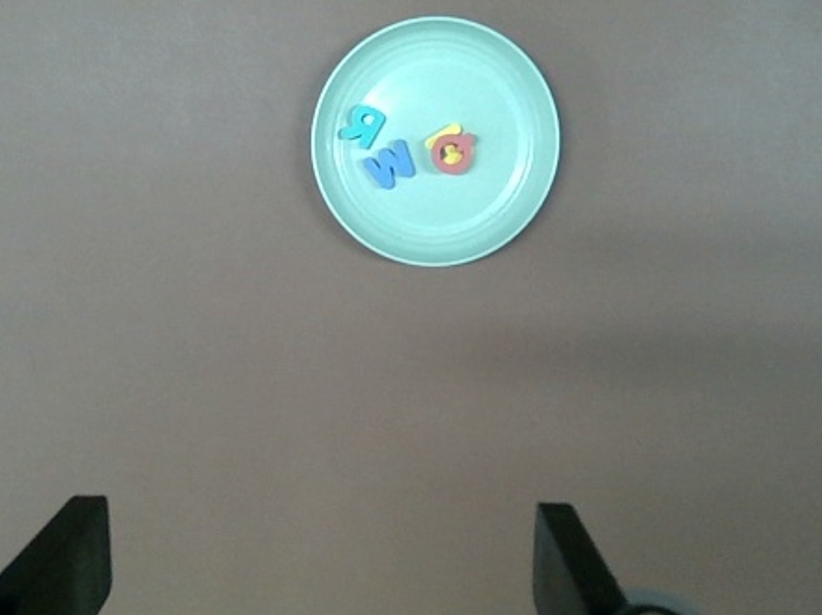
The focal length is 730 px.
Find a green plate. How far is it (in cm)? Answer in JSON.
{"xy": [444, 202], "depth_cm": 61.2}
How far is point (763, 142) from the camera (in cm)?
59.5
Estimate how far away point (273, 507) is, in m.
0.673
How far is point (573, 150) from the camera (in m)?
0.604
